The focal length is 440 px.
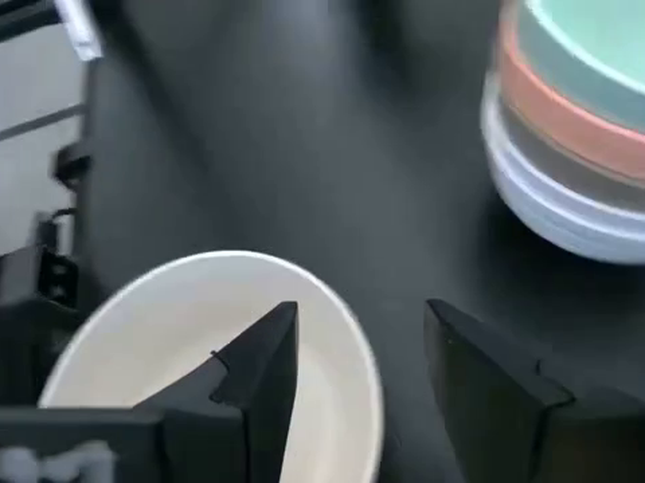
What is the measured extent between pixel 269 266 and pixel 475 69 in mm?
260

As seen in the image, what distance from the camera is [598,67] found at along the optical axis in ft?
0.482

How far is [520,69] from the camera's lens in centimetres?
18.1

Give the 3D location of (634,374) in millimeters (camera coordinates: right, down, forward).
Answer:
(171, 73, 237)

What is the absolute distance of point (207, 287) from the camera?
10.58 inches

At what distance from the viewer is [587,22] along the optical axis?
0.221 metres

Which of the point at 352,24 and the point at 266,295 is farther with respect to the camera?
the point at 352,24

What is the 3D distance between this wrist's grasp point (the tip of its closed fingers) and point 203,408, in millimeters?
59

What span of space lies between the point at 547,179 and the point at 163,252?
10.99 inches

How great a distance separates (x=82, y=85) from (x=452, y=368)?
0.549 meters

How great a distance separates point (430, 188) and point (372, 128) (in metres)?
0.079

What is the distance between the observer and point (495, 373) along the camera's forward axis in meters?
0.070

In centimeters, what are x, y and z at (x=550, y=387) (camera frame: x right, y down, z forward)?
(3.3, 2.1, 6.3)

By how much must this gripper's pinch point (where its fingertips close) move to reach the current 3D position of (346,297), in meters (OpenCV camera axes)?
(0.007, 0.019, 0.187)

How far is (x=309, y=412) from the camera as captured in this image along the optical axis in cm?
25.7

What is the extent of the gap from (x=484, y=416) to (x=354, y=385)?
0.539 feet

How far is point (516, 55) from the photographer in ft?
0.601

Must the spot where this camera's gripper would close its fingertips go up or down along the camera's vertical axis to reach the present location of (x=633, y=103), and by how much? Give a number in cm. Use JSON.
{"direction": "up", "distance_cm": 6.5}

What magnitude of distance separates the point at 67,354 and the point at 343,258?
182mm

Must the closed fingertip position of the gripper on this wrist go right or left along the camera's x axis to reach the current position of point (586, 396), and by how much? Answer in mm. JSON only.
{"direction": "right", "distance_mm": 28}

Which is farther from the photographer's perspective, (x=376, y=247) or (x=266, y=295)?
(x=376, y=247)

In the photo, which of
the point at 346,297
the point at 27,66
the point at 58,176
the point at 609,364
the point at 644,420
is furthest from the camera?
the point at 27,66

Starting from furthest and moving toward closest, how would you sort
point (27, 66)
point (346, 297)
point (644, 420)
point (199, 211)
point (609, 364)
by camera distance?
point (27, 66) > point (199, 211) > point (346, 297) > point (609, 364) > point (644, 420)

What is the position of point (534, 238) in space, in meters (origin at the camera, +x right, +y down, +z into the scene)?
(0.140, -0.002, 0.288)

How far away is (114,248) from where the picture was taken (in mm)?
361

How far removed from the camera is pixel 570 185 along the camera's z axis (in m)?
0.192

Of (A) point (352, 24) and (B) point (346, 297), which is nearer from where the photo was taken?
(B) point (346, 297)
